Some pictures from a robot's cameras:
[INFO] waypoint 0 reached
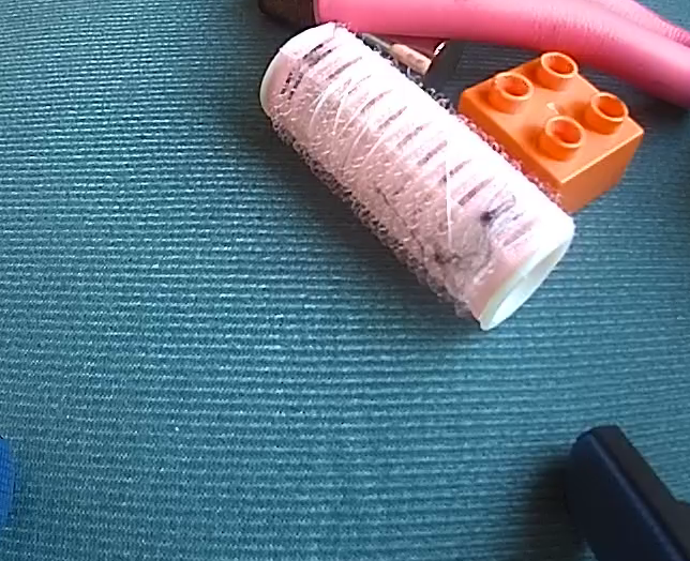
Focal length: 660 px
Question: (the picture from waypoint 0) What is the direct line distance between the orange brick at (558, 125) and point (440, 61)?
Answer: I'd say 4.1 centimetres.

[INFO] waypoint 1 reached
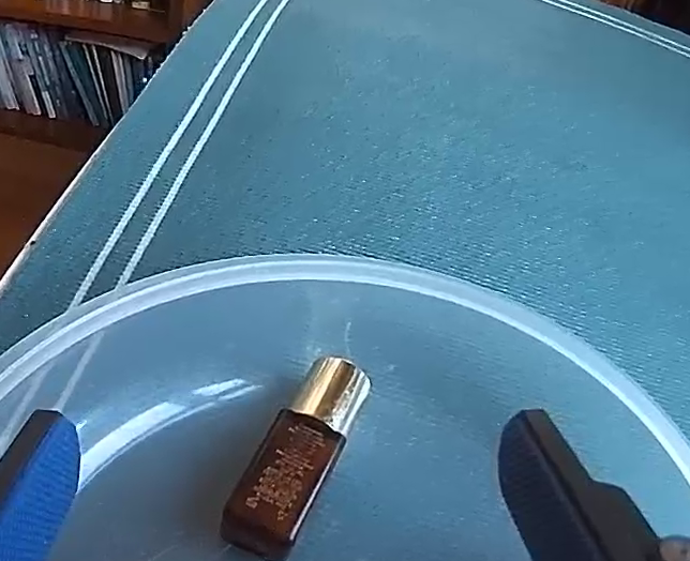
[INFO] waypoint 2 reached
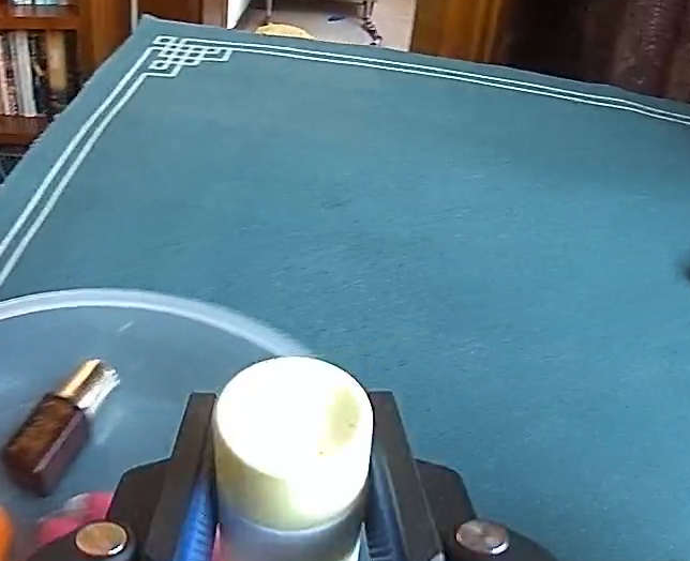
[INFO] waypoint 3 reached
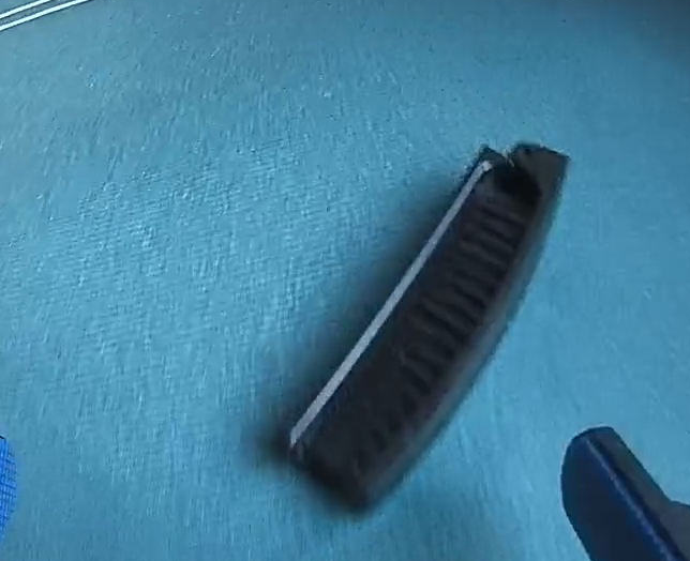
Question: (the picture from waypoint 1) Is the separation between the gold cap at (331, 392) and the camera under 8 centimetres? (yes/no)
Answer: no

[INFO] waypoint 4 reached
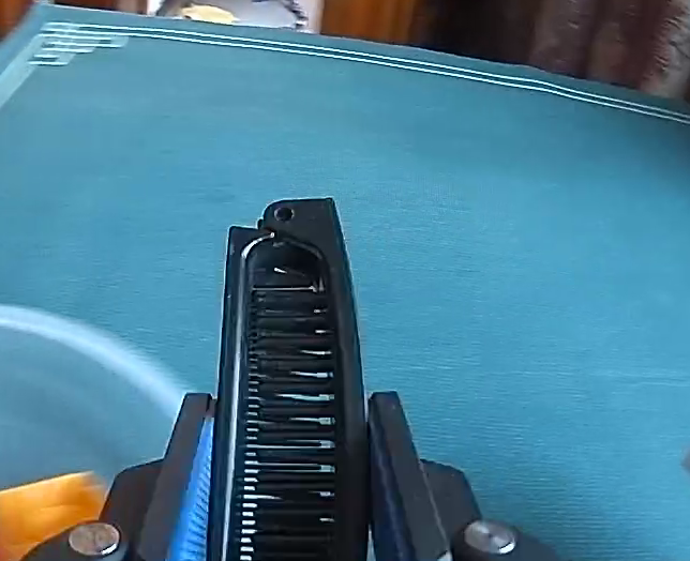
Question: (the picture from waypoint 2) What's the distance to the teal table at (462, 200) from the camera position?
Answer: Roughly 40.9 centimetres from the viewpoint.

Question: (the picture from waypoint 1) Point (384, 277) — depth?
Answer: 19.0 centimetres from the camera.

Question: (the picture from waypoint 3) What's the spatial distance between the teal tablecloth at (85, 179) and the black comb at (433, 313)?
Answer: That's roughly 12.7 centimetres.

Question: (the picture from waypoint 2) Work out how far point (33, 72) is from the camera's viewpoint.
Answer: Looks like 118.6 centimetres.

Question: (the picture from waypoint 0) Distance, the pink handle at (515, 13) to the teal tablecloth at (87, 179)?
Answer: The distance is about 10.7 centimetres.

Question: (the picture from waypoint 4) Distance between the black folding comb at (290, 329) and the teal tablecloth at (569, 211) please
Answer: Close to 33.4 centimetres.

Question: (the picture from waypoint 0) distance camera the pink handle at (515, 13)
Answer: Somewhere near 14.2 centimetres.

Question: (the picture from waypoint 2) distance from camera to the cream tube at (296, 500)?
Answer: I'd say 9.7 centimetres.

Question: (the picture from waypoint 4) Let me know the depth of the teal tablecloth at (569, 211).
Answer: About 41.3 centimetres from the camera.

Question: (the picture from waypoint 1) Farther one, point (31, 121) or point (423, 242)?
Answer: Point (31, 121) is the farther one.

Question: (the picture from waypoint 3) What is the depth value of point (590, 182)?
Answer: 18.9 centimetres.

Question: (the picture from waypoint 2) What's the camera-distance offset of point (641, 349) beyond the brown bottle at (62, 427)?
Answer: 10.3 centimetres.

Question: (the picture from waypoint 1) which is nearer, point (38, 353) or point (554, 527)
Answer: Pretty sure it's point (554, 527).

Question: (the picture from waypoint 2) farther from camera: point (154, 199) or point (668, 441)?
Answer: Point (154, 199) is farther.

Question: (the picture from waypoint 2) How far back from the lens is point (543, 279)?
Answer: Maybe 35.9 centimetres.

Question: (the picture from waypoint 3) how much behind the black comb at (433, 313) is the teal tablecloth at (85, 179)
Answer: Estimated 5.9 centimetres.

